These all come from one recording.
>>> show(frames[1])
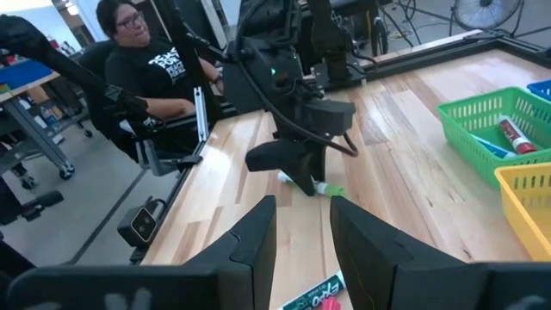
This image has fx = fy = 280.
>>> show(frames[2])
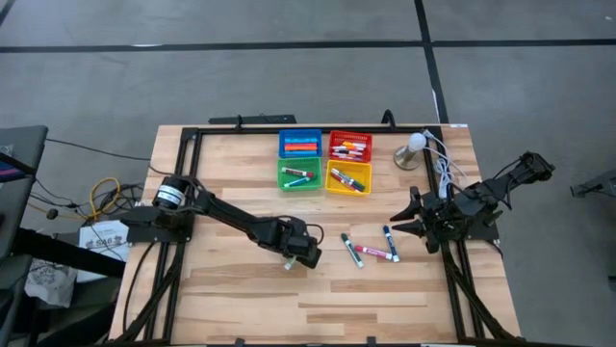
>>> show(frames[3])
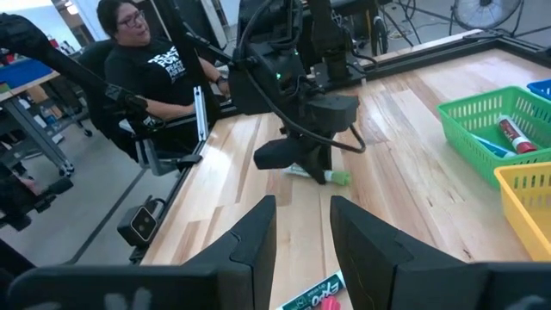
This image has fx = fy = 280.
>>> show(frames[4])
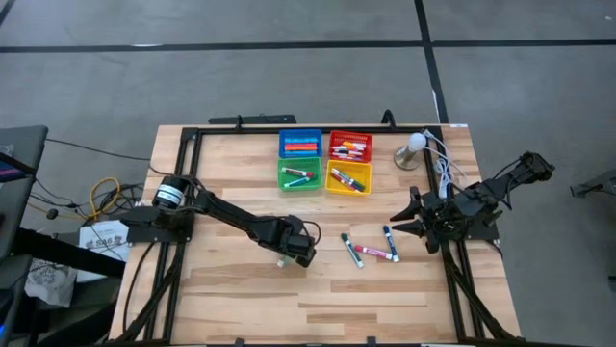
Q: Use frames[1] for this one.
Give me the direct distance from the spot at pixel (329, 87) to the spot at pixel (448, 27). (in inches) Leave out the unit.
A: 135.6
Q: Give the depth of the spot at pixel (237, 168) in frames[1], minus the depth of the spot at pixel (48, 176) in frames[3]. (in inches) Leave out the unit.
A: -98.8
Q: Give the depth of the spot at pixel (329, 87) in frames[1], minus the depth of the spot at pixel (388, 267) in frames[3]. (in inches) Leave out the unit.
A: 25.7
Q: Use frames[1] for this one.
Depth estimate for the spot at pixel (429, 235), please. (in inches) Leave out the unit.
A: 12.3
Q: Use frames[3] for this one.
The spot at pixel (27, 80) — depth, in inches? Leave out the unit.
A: 112.8
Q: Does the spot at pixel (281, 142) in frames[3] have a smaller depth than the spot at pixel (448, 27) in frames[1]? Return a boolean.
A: True
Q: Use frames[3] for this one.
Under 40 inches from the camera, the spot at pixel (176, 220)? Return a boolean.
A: True
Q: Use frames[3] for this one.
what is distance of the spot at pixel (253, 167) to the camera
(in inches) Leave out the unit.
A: 21.3
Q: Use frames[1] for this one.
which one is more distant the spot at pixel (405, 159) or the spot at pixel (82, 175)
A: spot at pixel (82, 175)
